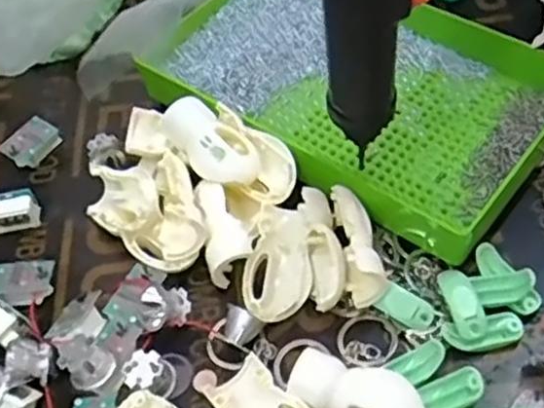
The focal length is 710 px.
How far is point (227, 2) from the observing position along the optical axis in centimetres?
49.6

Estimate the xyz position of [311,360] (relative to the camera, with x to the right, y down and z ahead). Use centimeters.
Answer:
(2.0, 7.6, 35.1)

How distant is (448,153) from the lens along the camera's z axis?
41.3 cm

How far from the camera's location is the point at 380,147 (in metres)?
0.423

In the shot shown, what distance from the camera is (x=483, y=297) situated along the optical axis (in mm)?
354

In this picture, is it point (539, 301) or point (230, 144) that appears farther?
point (230, 144)

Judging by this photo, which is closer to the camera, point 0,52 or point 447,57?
point 0,52

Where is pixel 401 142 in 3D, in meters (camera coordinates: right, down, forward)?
(0.078, -0.037, 0.423)

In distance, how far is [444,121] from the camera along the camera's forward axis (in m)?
0.430

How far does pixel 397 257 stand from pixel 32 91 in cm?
29.0

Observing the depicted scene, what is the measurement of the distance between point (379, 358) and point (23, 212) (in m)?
0.219

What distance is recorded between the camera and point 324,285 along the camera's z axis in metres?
0.357

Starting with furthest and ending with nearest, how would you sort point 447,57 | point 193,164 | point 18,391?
point 447,57
point 193,164
point 18,391

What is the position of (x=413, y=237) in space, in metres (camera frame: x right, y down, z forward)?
(0.077, 0.018, 0.385)

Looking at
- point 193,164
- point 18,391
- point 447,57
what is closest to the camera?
point 18,391

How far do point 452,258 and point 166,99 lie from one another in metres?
0.215

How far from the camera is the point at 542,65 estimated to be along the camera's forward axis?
0.420 m

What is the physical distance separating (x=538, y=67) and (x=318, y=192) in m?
0.161

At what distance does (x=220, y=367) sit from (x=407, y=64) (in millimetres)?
230

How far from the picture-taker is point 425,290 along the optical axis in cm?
36.9

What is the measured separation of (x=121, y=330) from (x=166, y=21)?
19.1 centimetres

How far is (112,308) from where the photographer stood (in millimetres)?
373
